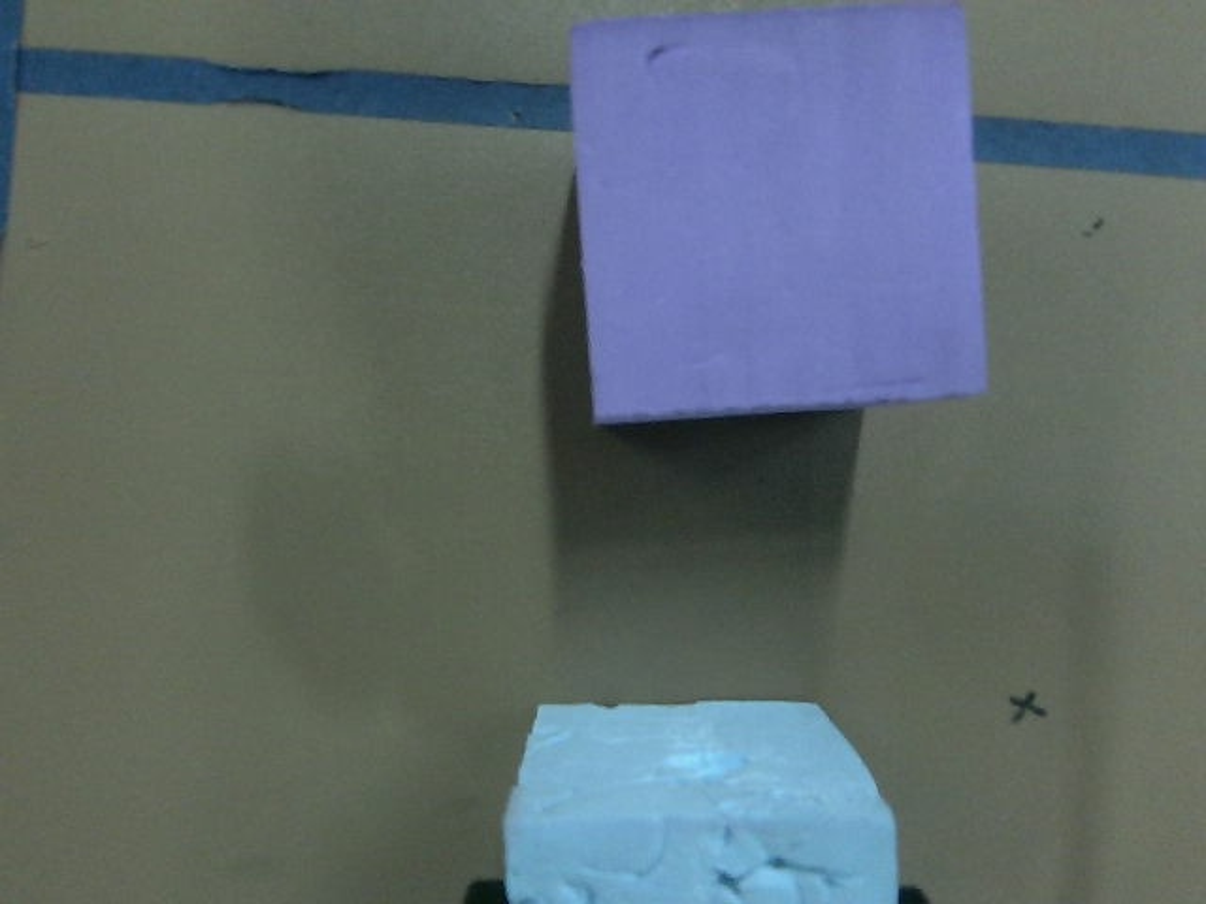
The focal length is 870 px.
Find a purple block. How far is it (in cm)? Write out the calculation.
Position in the image: (777, 177)
Endpoints: (580, 223), (975, 197)
Size in pixels = sqrt((975 - 580)**2 + (223 - 197)**2) = 396 px
Real size ~ 6.0 cm
Distance from the camera = focal length * real size / size in pixels = 870 * 6.0 / 396 = 13.2 cm
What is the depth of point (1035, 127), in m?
0.192
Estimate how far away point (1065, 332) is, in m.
0.192
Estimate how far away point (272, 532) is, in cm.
19.0
